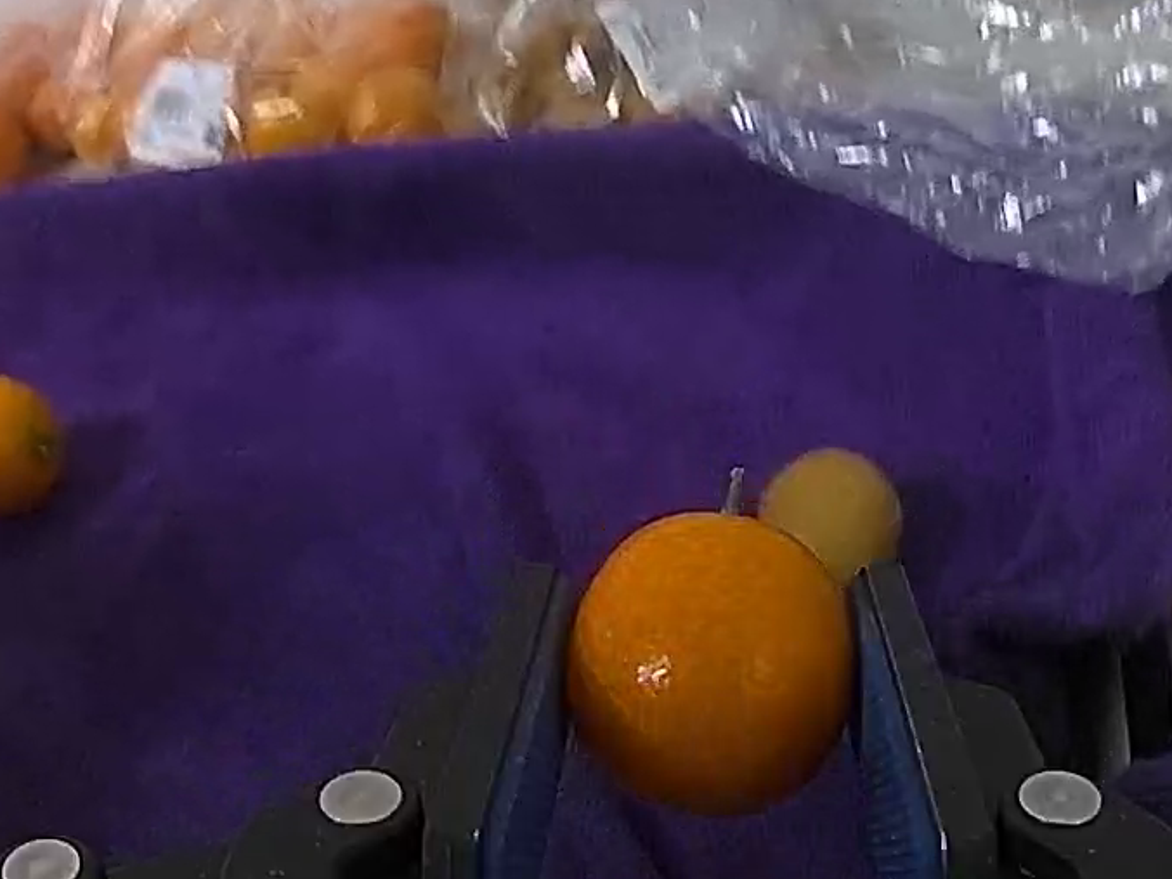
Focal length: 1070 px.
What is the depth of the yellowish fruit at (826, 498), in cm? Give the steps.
Actual size ≈ 2.2 cm
Edge pixels: (787, 466), (893, 555)
Size in the image = sqrt((893 - 787)^2 + (555 - 466)^2) = 138 px
Distance = focal length * actual size / size in the image = 1070 * 2.2 / 138 = 17.1 cm
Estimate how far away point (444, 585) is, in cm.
18.9
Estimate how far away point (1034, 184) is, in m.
0.20
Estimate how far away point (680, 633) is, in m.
0.10
